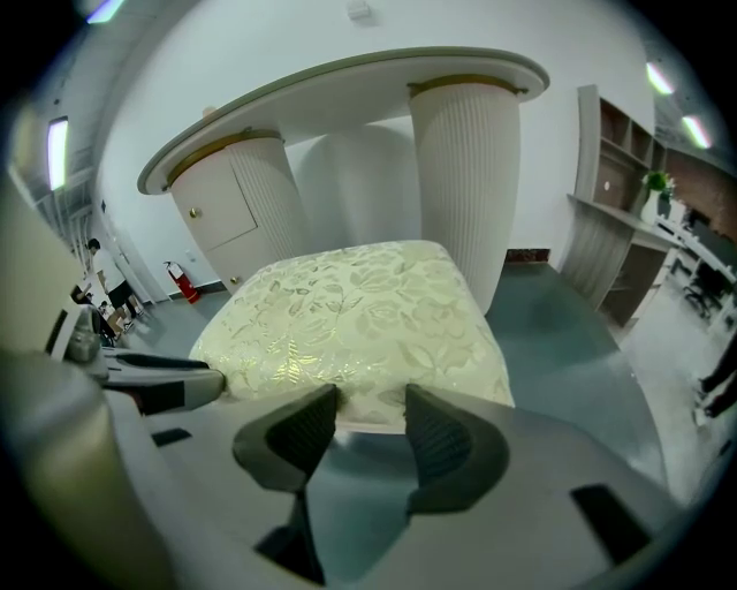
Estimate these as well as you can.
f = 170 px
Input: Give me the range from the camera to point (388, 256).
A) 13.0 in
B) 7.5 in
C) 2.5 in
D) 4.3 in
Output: B
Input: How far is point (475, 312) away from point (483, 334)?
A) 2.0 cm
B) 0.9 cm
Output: A
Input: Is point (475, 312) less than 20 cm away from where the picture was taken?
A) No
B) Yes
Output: B
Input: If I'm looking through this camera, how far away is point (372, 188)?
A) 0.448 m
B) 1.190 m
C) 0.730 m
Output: C
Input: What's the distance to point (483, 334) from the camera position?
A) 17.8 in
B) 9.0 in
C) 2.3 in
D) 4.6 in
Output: D
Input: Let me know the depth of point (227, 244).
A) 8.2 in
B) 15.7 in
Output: B
